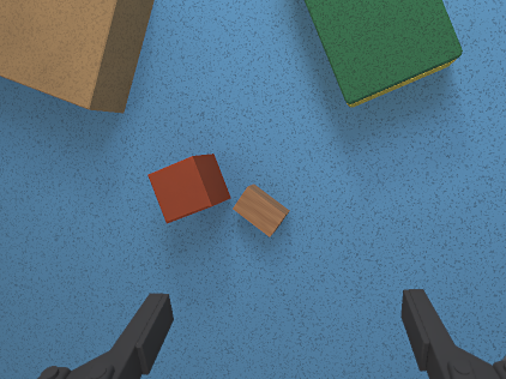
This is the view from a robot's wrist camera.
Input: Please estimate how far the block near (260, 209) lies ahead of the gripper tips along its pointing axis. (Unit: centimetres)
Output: 10.1 cm
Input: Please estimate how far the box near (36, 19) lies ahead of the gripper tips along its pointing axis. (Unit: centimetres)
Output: 14.1 cm
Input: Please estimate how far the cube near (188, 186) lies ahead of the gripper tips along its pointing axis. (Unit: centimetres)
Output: 9.2 cm
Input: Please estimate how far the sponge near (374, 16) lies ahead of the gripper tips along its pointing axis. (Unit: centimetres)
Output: 10.5 cm
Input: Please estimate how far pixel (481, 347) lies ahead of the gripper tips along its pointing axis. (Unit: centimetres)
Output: 6.3 cm
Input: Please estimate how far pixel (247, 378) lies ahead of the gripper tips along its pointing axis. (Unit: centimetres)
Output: 7.9 cm
